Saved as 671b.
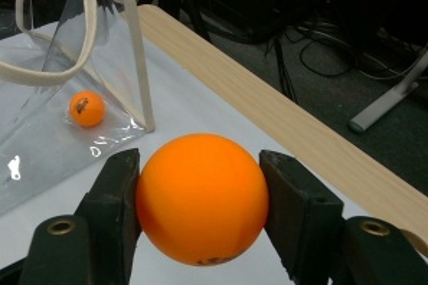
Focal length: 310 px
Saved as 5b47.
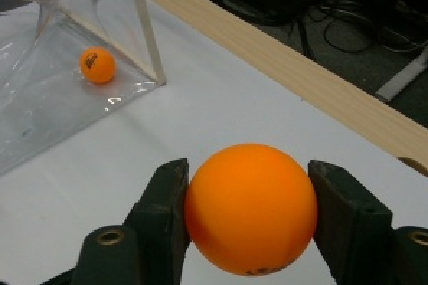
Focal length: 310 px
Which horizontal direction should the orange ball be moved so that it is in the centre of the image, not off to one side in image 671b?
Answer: Right
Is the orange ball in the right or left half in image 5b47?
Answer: Left
